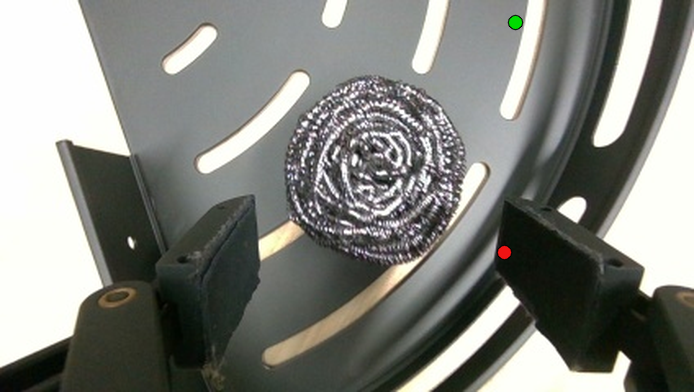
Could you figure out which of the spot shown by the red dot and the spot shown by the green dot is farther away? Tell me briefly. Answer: It would be the spot shown by the green dot.
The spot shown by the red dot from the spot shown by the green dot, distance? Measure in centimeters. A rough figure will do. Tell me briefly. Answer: roughly 10 cm
